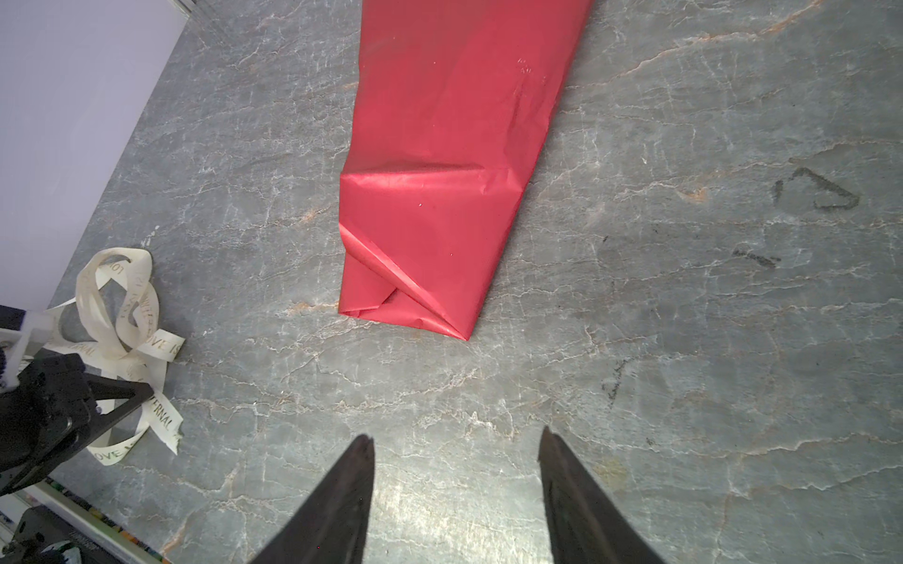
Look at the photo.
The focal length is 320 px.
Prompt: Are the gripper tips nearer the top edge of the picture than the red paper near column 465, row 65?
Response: No.

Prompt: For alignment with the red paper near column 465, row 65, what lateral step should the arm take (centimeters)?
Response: Maybe 1.3 cm to the right.

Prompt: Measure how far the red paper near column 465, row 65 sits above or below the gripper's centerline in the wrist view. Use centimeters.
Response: 11.4 cm up.

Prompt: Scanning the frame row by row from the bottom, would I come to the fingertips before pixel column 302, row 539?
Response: No.

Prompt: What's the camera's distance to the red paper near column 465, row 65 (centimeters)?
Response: Somewhere near 28.3 cm.

